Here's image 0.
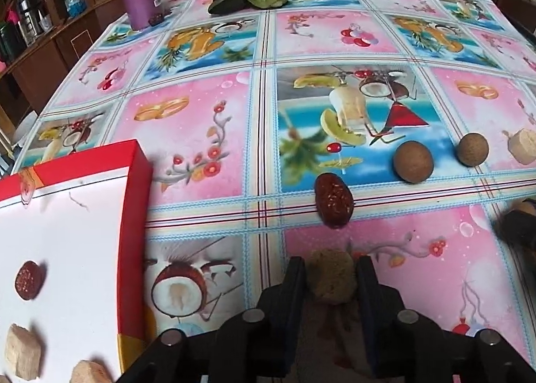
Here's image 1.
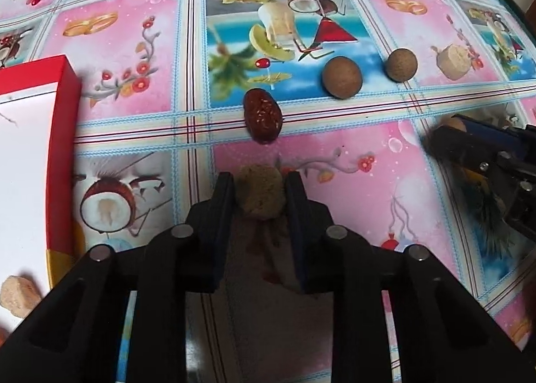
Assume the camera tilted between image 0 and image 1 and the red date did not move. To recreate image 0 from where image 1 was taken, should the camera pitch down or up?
up
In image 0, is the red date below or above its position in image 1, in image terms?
below
